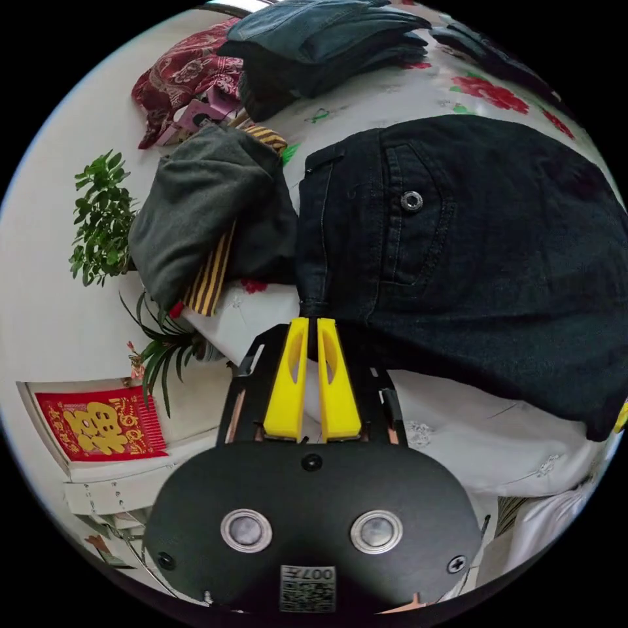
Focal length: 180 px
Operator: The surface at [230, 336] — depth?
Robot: approx. 29.7 cm
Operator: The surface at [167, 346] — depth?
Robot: approx. 80.1 cm
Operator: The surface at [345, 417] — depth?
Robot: approx. 6.5 cm
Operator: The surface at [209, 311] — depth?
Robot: approx. 27.0 cm
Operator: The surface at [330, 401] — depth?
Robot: approx. 7.1 cm
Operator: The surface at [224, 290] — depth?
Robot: approx. 29.9 cm
